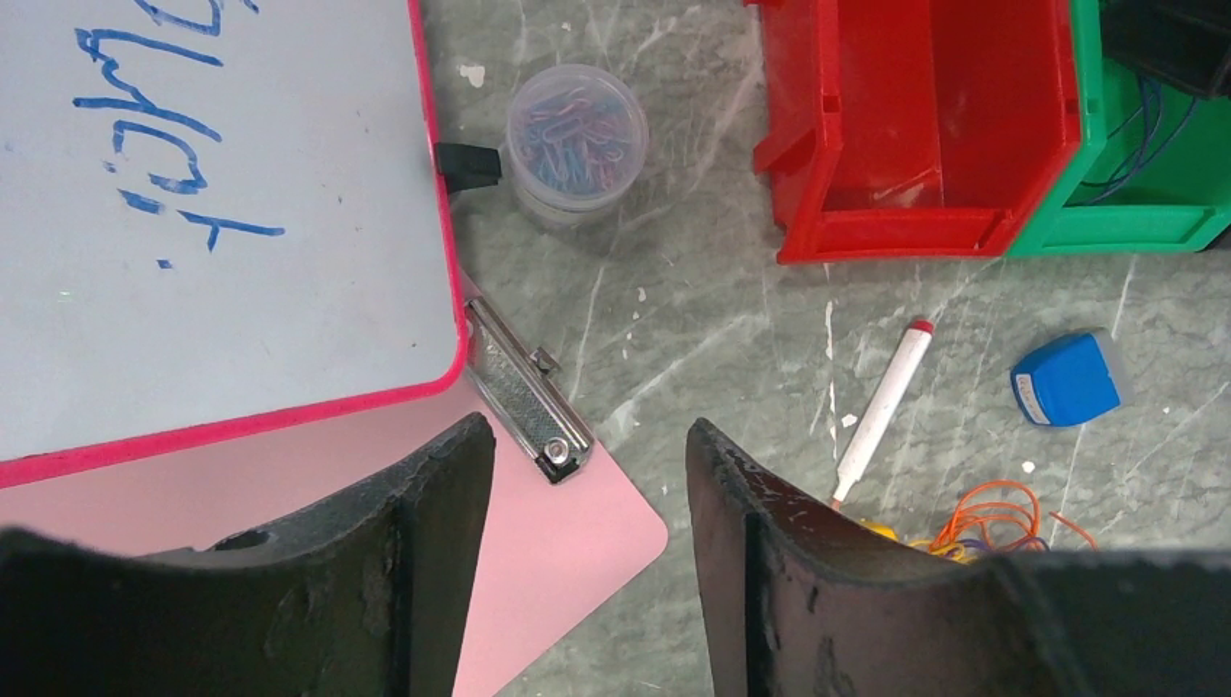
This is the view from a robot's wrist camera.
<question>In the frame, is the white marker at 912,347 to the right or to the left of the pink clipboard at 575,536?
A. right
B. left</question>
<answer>A</answer>
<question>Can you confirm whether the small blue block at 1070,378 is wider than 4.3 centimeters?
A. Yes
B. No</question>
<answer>A</answer>
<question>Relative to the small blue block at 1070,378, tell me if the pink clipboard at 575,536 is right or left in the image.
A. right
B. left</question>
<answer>B</answer>
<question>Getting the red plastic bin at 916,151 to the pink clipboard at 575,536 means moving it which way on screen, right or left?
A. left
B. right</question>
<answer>A</answer>
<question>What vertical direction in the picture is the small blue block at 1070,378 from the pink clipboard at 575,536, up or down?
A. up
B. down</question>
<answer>A</answer>
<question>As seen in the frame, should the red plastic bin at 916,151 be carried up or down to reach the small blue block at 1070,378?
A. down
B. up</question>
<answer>A</answer>
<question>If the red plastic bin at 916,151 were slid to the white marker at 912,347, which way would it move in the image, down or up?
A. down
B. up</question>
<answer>A</answer>
